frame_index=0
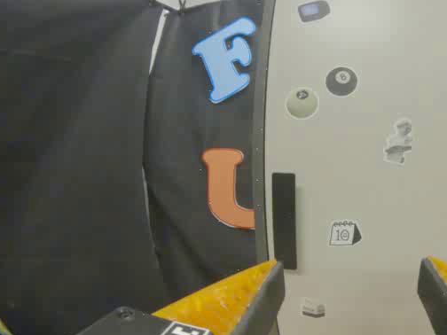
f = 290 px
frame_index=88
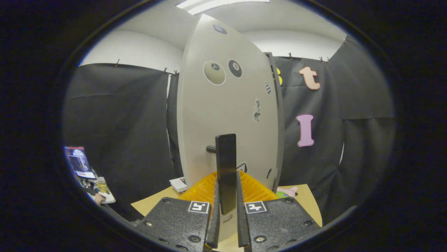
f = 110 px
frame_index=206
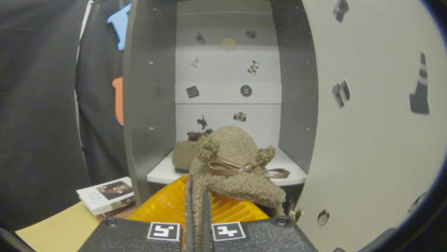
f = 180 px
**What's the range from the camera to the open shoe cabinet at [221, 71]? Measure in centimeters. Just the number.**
54.5

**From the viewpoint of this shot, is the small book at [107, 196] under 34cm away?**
no

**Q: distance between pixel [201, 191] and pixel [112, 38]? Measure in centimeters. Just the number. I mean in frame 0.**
86.5

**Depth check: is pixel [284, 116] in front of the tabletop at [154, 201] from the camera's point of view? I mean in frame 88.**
no

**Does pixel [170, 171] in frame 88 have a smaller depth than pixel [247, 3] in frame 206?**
no

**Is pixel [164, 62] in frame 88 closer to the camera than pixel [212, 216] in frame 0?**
no

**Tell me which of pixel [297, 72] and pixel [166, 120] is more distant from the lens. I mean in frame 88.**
pixel [166, 120]

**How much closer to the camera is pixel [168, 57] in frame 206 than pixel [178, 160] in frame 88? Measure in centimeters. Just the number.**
71.0

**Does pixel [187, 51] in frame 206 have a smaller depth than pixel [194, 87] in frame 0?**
yes

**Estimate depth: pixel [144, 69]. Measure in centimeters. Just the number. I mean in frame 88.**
82.6

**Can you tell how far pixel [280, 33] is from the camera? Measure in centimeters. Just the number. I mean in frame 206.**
47.7

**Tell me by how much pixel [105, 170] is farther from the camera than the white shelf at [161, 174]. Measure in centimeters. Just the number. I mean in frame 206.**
49.0

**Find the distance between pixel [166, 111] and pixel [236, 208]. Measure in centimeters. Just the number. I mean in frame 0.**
58.0

